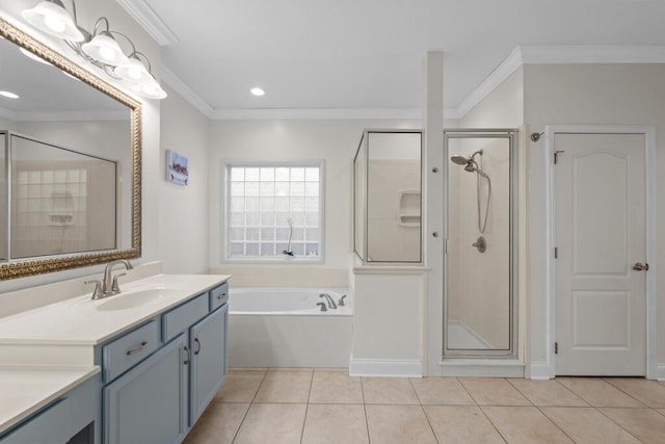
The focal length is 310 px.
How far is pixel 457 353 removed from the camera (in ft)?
8.70

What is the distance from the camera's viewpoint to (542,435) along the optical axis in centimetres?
188

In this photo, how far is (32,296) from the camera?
4.67ft

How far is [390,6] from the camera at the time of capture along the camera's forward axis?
2.06 metres

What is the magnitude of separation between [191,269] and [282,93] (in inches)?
85.1

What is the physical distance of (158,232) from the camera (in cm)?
254

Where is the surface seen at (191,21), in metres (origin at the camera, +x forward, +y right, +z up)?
(2.19, -0.99, 1.41)

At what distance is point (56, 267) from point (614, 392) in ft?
12.3

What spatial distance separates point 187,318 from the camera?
5.55 ft

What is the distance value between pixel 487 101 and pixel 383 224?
1.65m

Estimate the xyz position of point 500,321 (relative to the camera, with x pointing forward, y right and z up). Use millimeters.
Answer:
(2812, 1515, -900)

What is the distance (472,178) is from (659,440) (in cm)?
215

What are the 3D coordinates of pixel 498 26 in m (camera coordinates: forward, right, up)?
(2.26, 1.20, 1.42)

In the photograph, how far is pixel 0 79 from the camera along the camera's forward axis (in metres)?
1.31

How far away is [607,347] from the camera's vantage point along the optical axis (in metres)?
2.54

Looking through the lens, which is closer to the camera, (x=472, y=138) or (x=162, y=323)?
(x=162, y=323)

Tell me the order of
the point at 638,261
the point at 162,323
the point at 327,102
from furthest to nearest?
the point at 327,102 → the point at 638,261 → the point at 162,323

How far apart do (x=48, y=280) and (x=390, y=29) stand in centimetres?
260

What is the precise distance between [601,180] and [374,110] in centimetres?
234

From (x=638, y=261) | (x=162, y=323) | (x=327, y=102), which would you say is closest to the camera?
(x=162, y=323)

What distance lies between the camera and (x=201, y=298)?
186 centimetres

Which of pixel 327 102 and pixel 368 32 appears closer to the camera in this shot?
pixel 368 32
